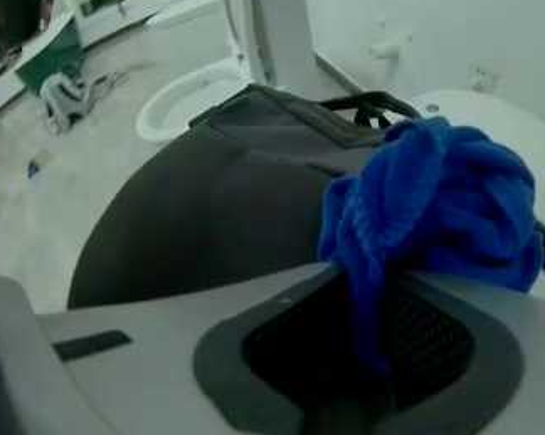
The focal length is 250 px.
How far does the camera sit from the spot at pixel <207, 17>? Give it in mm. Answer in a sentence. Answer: The distance from the camera to the spot at pixel <207, 17> is 1240 mm.
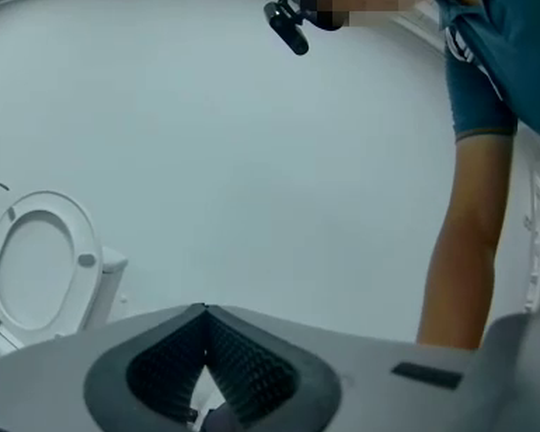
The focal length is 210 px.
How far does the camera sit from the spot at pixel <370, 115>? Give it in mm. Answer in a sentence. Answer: The distance from the camera to the spot at pixel <370, 115> is 1083 mm.
